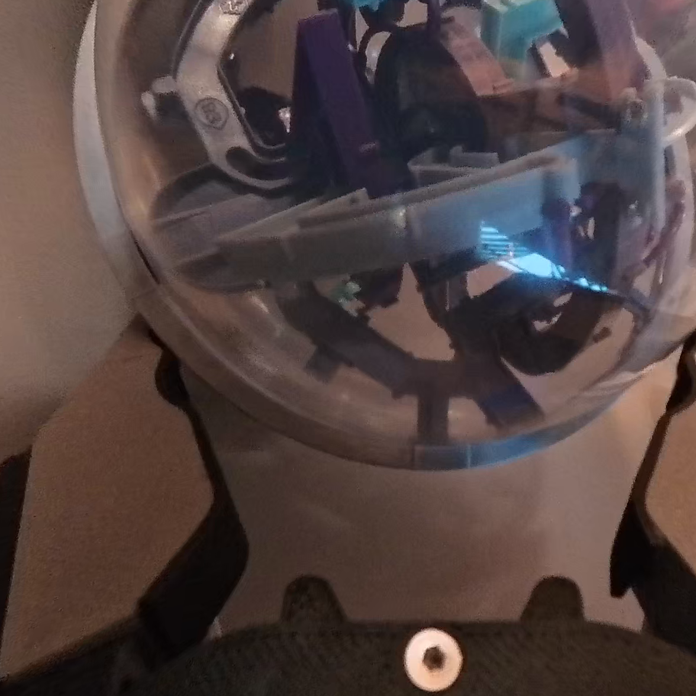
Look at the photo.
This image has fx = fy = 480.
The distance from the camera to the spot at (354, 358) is 3.5 inches.
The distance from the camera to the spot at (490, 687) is 1.9 inches.
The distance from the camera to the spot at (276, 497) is 6.5 inches.
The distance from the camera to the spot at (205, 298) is 3.7 inches.
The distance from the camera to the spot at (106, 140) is 3.7 inches.
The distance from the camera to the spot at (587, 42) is 2.5 inches.
